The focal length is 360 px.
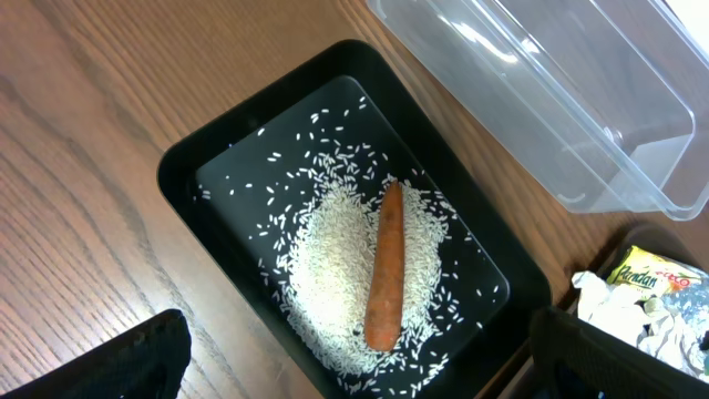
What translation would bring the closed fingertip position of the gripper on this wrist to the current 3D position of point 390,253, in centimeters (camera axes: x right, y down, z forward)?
(2.6, 0.7, 18.0)

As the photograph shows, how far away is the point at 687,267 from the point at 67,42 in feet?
1.816

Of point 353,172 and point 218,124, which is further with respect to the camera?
point 353,172

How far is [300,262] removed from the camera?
280 mm

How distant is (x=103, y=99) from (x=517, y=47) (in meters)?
0.297

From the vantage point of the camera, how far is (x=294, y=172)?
11.31 inches

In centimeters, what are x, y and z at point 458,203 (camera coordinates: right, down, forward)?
(8.6, 0.3, 30.8)

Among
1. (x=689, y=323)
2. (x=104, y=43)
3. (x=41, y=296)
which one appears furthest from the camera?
(x=689, y=323)

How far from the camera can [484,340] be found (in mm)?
303

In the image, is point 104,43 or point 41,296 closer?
point 41,296

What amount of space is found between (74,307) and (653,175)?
1.515 feet

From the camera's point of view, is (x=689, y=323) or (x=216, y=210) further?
(x=689, y=323)

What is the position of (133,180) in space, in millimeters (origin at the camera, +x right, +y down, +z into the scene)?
(-165, -15, 263)

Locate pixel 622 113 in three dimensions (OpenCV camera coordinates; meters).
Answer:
(0.276, -0.090, 0.372)

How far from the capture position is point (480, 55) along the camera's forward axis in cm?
26.5

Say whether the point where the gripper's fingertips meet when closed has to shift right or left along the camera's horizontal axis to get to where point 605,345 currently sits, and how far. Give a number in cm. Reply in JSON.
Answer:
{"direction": "right", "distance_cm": 4.9}

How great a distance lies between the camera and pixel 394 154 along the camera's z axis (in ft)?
1.013

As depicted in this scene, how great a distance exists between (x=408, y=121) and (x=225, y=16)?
0.173m

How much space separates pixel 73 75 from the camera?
262mm

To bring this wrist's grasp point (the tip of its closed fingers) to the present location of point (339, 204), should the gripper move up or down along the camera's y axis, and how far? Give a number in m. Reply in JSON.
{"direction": "up", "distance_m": 0.030}

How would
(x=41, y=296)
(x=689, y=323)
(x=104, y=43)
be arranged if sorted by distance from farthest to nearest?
1. (x=689, y=323)
2. (x=104, y=43)
3. (x=41, y=296)

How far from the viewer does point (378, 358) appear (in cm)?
28.5

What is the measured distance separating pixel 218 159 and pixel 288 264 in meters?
0.097

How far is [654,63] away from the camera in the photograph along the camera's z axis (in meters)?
0.335

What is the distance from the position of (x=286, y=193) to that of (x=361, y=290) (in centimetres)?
9.7

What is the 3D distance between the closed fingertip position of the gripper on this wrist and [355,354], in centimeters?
20.5

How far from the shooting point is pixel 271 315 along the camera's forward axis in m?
0.266
